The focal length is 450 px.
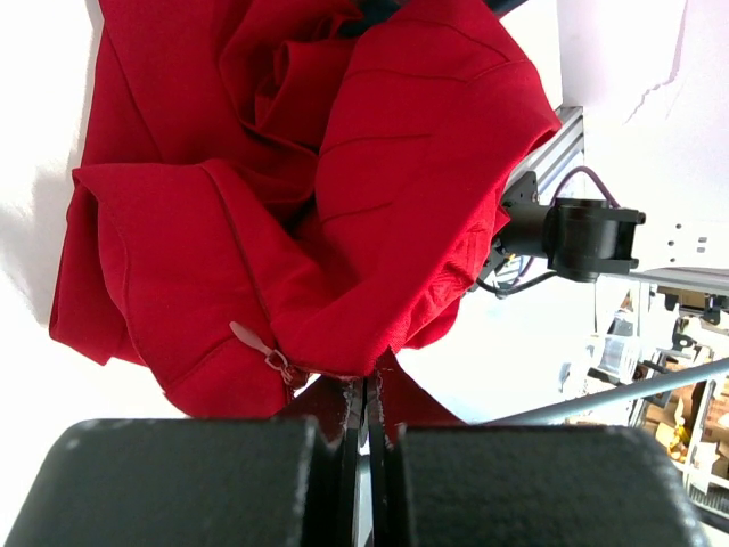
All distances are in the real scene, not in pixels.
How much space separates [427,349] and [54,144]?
38.4 cm

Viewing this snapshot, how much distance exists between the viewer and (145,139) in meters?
0.242

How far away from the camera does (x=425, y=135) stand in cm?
18.0

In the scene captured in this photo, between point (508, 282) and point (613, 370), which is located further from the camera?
point (613, 370)

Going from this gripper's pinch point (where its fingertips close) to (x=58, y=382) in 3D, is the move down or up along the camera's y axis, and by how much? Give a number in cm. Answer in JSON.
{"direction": "down", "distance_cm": 3.8}

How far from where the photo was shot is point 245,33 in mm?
255

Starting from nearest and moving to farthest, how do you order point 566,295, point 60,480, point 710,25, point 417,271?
point 60,480
point 417,271
point 710,25
point 566,295

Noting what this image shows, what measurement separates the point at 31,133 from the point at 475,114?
0.664 ft

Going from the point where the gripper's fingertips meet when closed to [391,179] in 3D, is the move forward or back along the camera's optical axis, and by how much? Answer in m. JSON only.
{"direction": "forward", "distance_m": 0.031}

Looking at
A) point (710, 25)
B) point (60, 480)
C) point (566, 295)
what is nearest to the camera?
point (60, 480)

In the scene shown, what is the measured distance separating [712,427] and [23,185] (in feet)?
16.762

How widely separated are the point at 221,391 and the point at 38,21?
0.192 m

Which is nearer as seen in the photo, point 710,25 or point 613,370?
point 710,25

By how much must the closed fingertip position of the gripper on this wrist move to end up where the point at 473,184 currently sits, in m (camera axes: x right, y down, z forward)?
(0.039, -0.050, 0.006)

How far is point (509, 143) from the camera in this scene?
160 millimetres

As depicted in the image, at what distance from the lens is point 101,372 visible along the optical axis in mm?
246

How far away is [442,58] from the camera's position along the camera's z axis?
0.191m

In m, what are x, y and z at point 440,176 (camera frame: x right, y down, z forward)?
(0.027, -0.038, 0.166)

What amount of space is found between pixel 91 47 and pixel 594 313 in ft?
3.421

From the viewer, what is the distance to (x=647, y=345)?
147.7 cm

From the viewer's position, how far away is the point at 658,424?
415.0cm

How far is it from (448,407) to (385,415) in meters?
0.509

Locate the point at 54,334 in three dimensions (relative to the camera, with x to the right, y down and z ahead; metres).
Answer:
(-0.156, 0.029, 0.219)

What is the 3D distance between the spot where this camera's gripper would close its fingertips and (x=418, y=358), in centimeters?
34.6

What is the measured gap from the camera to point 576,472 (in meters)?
0.032

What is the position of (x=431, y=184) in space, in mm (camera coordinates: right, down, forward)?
(23, -35, 166)
